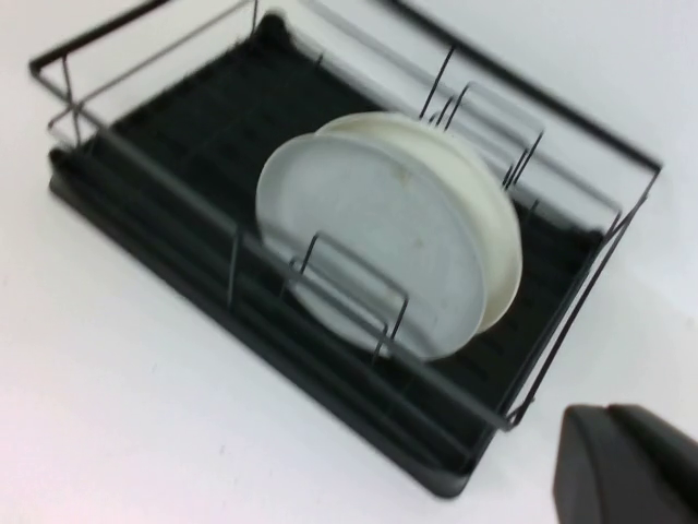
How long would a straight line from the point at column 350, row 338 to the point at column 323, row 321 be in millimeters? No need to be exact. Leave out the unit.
24

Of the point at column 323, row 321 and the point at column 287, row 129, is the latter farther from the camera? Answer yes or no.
yes

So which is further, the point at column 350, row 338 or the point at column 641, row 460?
point at column 350, row 338

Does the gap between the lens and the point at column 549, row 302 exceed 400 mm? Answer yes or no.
yes

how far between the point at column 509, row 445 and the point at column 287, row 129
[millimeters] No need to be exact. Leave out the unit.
326

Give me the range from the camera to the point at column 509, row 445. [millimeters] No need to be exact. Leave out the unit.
522

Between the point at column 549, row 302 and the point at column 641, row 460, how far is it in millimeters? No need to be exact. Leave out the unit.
482

